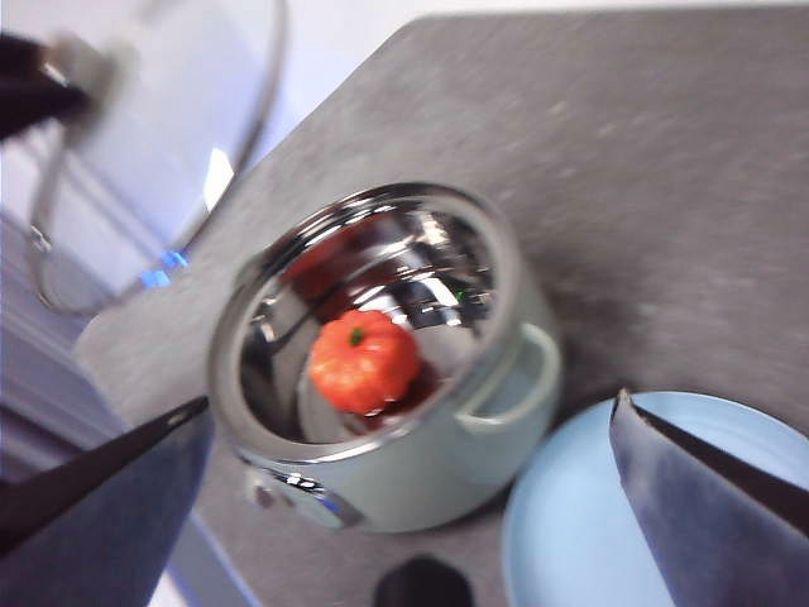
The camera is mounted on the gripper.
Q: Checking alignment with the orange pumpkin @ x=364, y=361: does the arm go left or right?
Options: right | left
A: left
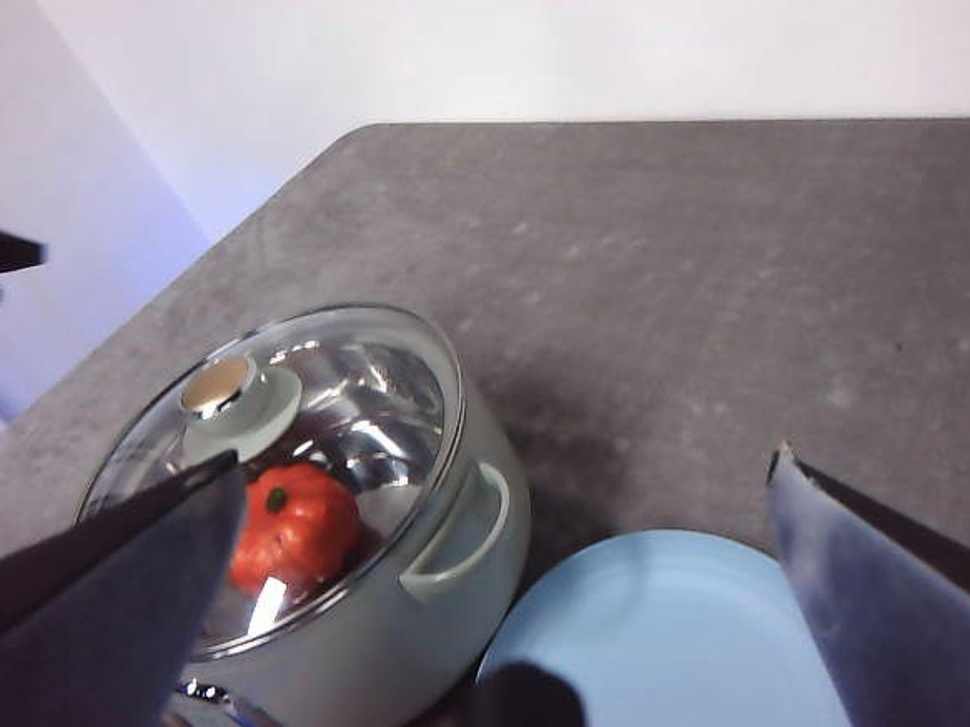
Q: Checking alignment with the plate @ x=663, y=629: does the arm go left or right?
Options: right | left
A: right
